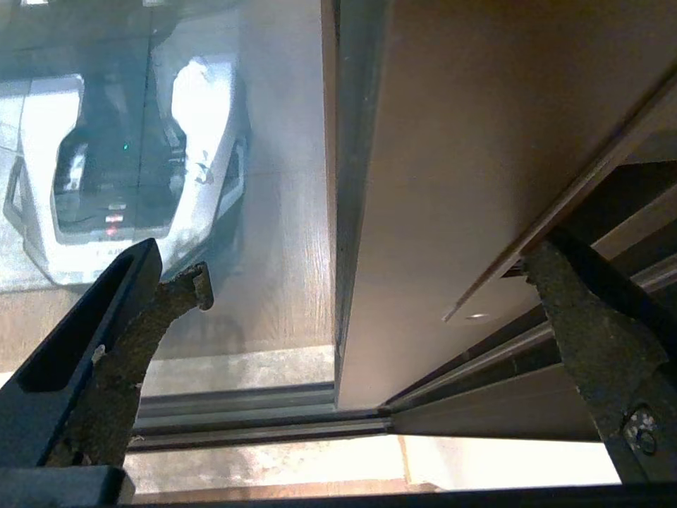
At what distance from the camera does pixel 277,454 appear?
110.6 cm.
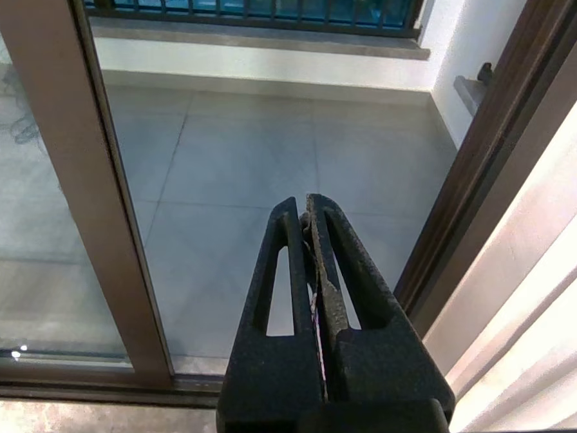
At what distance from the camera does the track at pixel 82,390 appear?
107.4 cm.
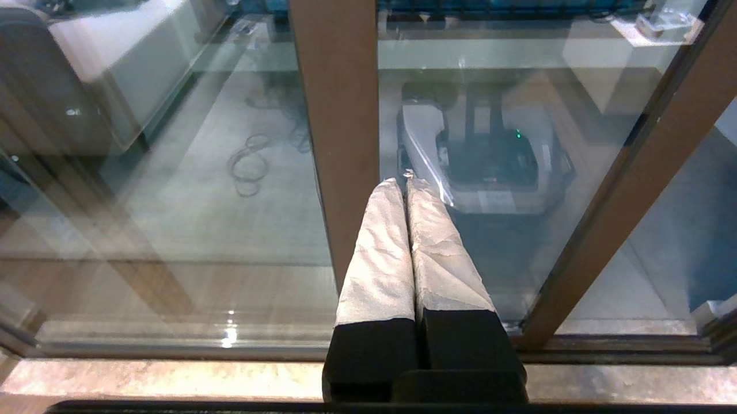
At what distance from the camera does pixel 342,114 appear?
20.7 cm.
